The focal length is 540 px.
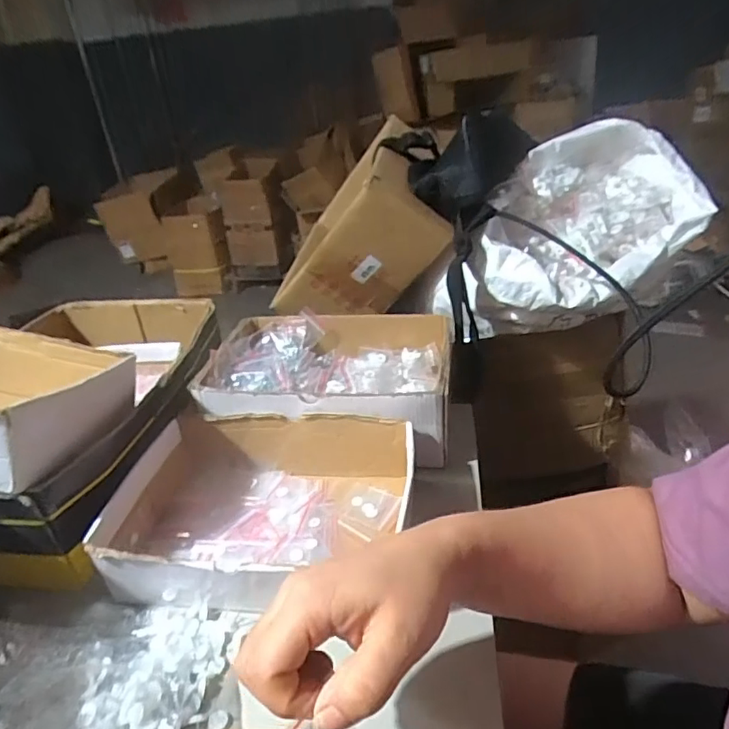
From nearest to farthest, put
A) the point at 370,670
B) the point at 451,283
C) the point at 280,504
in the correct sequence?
the point at 370,670 < the point at 280,504 < the point at 451,283

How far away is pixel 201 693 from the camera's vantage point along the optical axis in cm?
36.3

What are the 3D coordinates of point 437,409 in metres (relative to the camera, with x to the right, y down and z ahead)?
(0.067, 0.041, 0.496)

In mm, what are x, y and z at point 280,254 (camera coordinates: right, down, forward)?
(-395, -521, 2572)

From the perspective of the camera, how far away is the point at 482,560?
0.302m

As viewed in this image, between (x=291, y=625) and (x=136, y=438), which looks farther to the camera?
(x=136, y=438)

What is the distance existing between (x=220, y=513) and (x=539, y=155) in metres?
0.573

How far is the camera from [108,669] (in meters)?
0.353

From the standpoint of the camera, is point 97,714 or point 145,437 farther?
point 145,437

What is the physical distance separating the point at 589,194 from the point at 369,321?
13.04 inches

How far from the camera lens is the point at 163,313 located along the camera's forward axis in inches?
27.01

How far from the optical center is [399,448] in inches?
20.18

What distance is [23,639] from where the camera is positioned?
37.1 cm

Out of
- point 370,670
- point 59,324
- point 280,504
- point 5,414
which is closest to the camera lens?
point 370,670

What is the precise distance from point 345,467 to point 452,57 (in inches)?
97.88

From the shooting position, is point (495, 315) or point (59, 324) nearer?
point (495, 315)

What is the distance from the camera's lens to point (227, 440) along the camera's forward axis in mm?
537

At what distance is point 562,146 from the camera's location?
0.696m

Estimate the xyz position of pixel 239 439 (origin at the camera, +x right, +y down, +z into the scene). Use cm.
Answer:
(-12.4, 7.4, 53.6)

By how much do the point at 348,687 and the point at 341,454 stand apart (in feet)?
0.980

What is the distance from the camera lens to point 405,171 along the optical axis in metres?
0.738

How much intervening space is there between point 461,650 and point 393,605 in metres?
0.162

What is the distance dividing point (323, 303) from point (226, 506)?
0.309m
